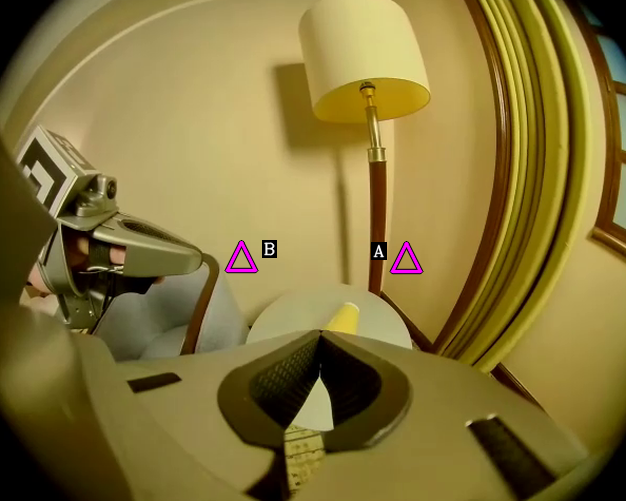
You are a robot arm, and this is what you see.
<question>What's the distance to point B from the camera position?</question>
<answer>31.8 inches</answer>
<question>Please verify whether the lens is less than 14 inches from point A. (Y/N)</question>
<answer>N</answer>
